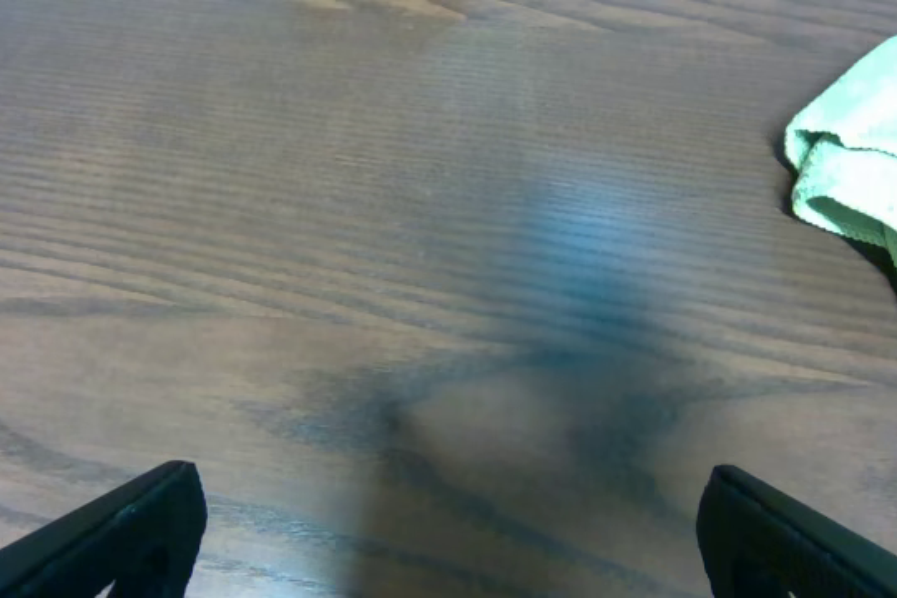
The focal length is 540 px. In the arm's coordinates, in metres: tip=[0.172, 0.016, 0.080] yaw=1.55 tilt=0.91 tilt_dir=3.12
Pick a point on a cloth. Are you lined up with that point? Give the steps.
Cloth: at (879, 140)
Spot straight below the gripper: (441, 523)
Error right in the image: about 0.179 m
Error up in the image: about 0.146 m
Image right, in the arm's axes = (cos(yaw), sin(yaw)) = (cos(1.55), sin(1.55)) = (0.021, 1.000)
Image up, in the arm's axes = (-sin(yaw), cos(yaw)) = (-1.000, 0.021)
Move = error right * image right + error up * image up = 0.179 * (0.021, 1.000) + 0.146 * (-1.000, 0.021) = (-0.142, 0.182) m
Goal = tip + move = (0.172, 0.016) + (-0.142, 0.182) = (0.030, 0.198) m
Length of the move = sqrt((-0.142)^2 + 0.182^2) = 0.231 m
Lined up (within 0.02 m)? 0.231 >= 0.02, so no
